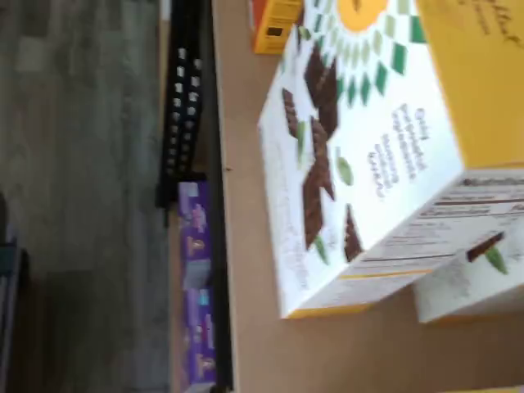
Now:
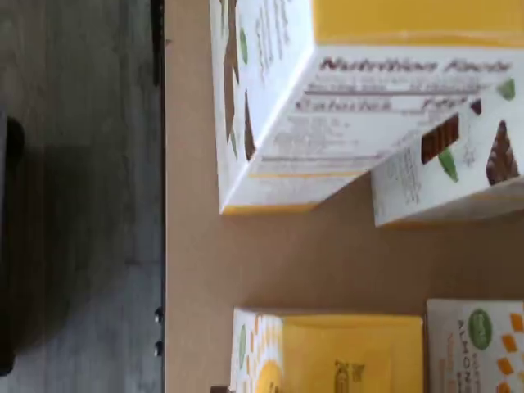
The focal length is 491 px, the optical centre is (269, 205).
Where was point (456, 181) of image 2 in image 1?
[506, 274]
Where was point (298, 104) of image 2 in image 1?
[423, 212]
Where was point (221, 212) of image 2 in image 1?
[285, 317]
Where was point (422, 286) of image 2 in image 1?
[472, 380]
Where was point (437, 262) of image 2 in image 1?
[482, 356]
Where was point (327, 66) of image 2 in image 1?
[463, 184]
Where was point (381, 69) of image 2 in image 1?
[499, 184]
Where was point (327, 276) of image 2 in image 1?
[386, 375]
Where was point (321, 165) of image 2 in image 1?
[404, 264]
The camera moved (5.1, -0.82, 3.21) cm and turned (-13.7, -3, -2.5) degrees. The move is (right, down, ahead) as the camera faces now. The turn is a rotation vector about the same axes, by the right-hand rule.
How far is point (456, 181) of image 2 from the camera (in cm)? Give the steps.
Same point in image 1: (506, 274)
Lens distortion: small
With the camera's turn undone = (506, 274) rotated by (13.7, 3, 2.5) degrees = (536, 167)
Disparity in x = 536 - 456 = 80 px
Pixels from centre = 536 - 269 = 267 px
Depth = (focal length * move right - pixels from centre * move ahead) / disparity = (491 * 5.1 - 267 * 3.21) / 80 = (2504.1 - 857.07) / 80 = 1647.03 / 80 = 20.6 cm
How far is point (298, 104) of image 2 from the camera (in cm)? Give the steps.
Same point in image 1: (423, 212)
Lens distortion: small
With the camera's turn undone = (423, 212) rotated by (13.7, 3, 2.5) degrees = (458, 99)
Disparity in x = 458 - 298 = 160 px
Pixels from centre = 458 - 269 = 189 px
Depth = (focal length * move right - pixels from centre * move ahead) / disparity = (491 * 5.1 - 189 * 3.21) / 160 = (2504.1 - 606.69) / 160 = 1897.41 / 160 = 11.9 cm
